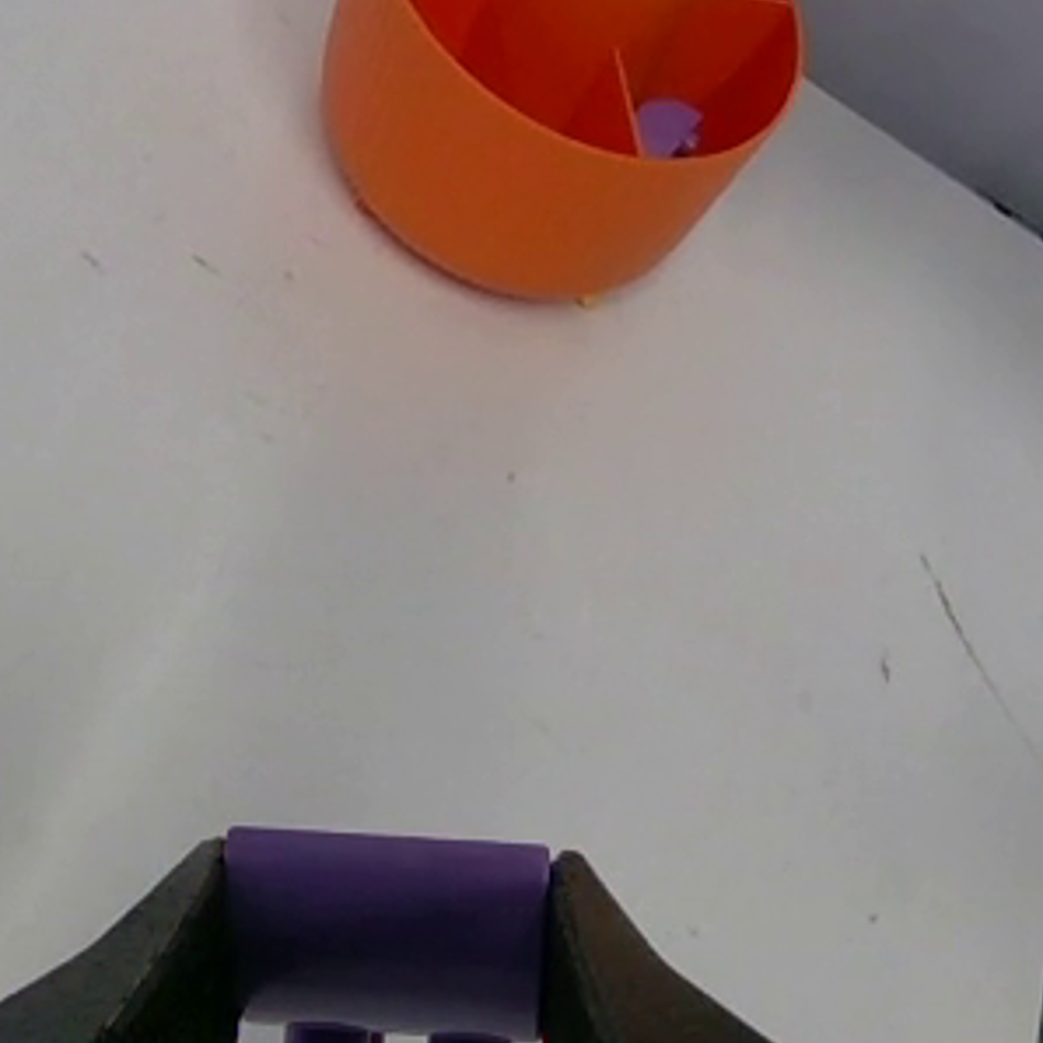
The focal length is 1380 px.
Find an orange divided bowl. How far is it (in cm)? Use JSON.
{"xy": [547, 19], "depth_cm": 41.7}
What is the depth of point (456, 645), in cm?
43.4
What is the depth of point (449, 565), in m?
0.44
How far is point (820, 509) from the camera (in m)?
0.52
